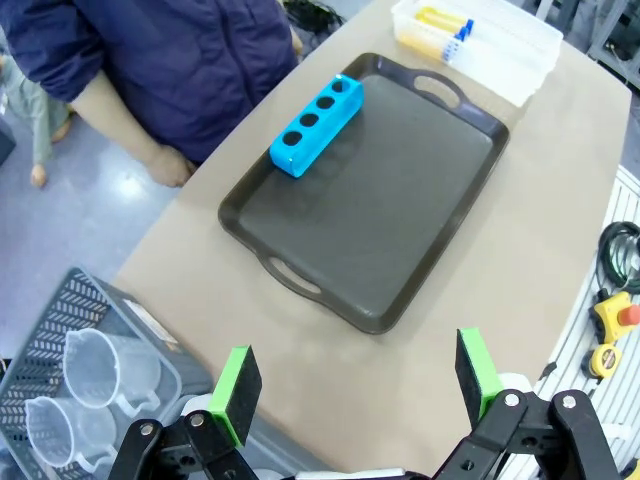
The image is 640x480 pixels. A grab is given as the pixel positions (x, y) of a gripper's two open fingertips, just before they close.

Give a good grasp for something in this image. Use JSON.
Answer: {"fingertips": [[289, 118], [336, 144]]}

